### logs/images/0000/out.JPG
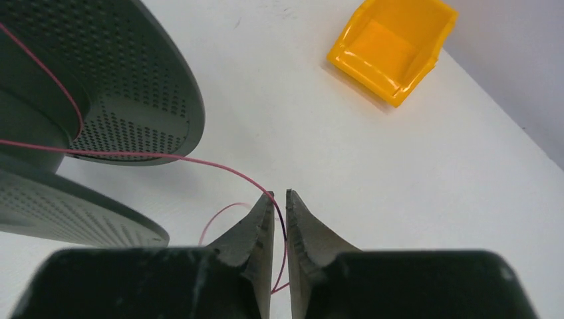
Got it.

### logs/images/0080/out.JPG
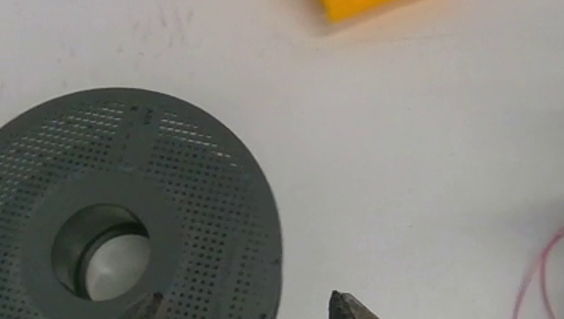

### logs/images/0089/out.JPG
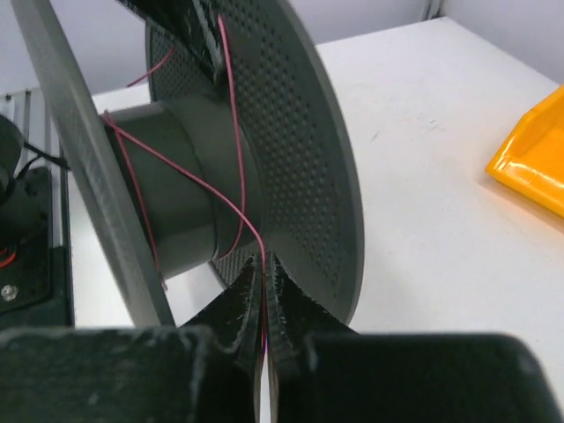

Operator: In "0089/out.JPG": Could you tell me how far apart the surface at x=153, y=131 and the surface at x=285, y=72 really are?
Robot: approximately 59 mm
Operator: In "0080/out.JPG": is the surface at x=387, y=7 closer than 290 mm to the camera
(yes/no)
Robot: no
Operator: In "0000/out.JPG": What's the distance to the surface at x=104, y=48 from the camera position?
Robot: approximately 110 mm
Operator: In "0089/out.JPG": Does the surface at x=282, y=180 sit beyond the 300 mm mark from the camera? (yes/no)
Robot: no
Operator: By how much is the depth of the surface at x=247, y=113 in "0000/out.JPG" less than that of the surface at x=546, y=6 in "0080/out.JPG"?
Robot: 104 mm
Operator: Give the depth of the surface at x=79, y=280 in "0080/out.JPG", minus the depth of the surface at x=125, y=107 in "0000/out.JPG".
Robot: 217 mm
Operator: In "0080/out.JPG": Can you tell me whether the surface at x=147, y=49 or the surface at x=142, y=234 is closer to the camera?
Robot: the surface at x=142, y=234
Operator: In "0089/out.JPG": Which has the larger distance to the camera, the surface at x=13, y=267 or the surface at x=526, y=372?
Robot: the surface at x=13, y=267
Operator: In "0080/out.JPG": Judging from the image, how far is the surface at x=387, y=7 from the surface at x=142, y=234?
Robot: approximately 247 mm
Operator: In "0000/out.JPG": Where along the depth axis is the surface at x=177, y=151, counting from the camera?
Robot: approximately 182 mm
